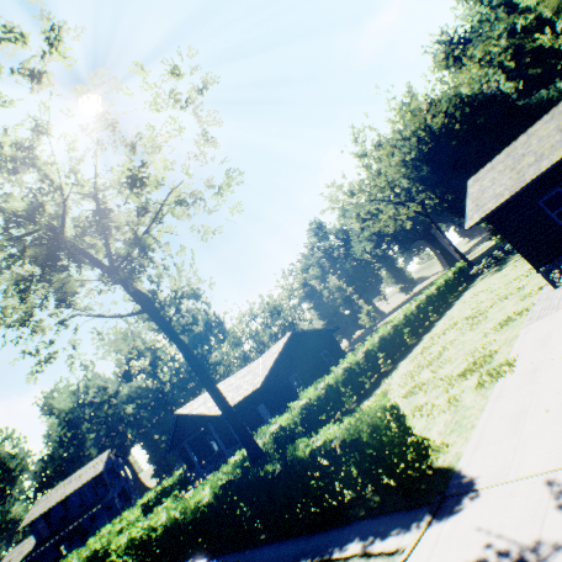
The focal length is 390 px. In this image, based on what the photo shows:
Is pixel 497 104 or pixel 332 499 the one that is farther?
pixel 497 104

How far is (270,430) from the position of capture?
22115 mm

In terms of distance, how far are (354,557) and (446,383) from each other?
931 cm

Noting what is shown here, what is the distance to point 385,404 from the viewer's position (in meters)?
11.6

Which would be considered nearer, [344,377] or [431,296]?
[344,377]

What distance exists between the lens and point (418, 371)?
74.0 ft

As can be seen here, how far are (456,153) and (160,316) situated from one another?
36.8 metres

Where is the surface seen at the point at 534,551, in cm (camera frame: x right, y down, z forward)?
(364, 387, 633)

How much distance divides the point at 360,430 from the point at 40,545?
57.4 meters

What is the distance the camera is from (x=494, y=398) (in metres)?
12.4

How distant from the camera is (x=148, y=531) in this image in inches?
826

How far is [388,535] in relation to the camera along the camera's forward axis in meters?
9.31

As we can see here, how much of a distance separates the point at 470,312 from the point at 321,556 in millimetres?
22079

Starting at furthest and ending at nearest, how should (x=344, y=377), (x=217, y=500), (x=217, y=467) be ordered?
(x=217, y=467), (x=344, y=377), (x=217, y=500)

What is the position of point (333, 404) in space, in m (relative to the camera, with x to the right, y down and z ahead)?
(3.19, 7.59, 25.72)

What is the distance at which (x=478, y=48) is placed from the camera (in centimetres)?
5104

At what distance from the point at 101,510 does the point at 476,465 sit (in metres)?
52.6

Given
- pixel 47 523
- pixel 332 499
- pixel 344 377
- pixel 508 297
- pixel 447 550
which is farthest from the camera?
pixel 47 523

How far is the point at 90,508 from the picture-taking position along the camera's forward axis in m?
51.2

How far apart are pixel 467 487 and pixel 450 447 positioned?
2.35 m

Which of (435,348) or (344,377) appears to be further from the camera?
(344,377)

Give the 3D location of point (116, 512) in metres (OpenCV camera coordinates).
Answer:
(-21.72, 29.93, 53.58)

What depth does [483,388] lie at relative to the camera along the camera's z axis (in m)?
13.7
